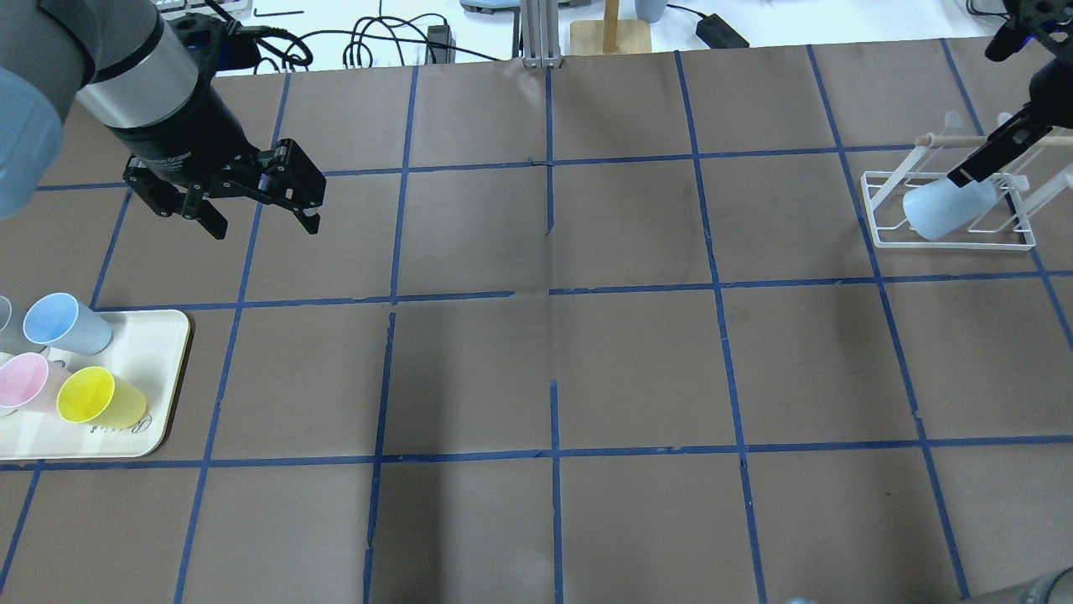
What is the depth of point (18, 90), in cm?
26.5
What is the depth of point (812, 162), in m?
0.952
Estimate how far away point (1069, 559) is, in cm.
70.2
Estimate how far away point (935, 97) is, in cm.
98.8
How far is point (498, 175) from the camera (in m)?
0.980
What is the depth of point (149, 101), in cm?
38.1
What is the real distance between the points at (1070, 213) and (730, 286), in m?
0.541
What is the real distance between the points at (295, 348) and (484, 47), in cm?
72.9
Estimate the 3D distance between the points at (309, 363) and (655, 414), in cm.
50.3
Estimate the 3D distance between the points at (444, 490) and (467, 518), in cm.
4.7
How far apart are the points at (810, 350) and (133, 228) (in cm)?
109.0
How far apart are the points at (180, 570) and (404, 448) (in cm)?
31.4
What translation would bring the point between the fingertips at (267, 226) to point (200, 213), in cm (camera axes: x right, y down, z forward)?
-4.6, -0.8, -3.1
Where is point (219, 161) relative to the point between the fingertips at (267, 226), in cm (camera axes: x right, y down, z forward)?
1.9, -3.4, -11.9
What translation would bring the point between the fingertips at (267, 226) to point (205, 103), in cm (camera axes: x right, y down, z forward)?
2.3, -6.9, -14.5
